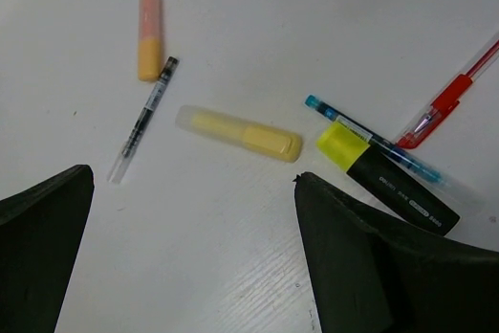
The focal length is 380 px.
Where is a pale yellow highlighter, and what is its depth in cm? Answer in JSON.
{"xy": [271, 142], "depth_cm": 30.5}
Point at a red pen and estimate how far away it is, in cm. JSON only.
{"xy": [441, 108], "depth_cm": 26.4}
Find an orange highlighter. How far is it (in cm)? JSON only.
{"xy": [150, 18], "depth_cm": 39.4}
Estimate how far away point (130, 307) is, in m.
0.348
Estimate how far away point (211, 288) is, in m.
0.317
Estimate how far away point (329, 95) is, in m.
0.306
